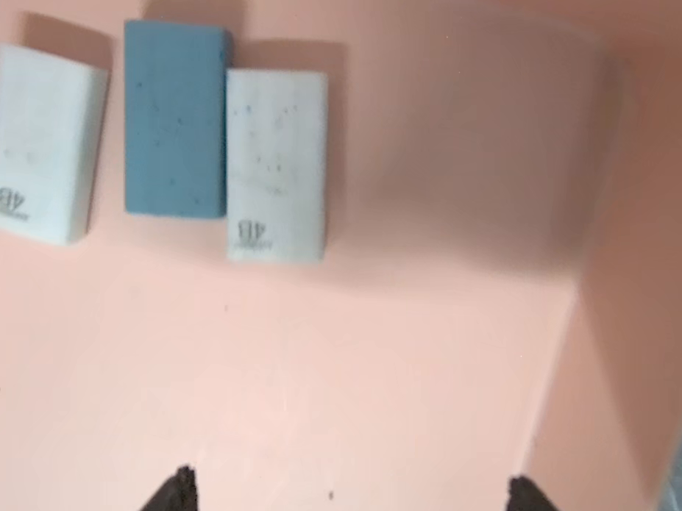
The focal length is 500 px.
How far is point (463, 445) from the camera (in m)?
0.144
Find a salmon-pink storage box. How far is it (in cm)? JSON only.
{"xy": [546, 37], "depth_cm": 12.7}
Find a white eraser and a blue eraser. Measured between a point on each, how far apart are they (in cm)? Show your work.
White eraser: at (46, 123), depth ≈ 12.4 cm
Blue eraser: at (173, 56), depth ≈ 12.0 cm
Offset in the image plane ≈ 3.6 cm
Depth offset = 12.4 − 12.0 = 0.4 cm
Straight-line distance = √(offset in the image plane² + depth offset²) = √(3.6² + 0.4²) = 3.6 cm
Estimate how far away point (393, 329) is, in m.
0.138
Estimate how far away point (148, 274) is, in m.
0.137
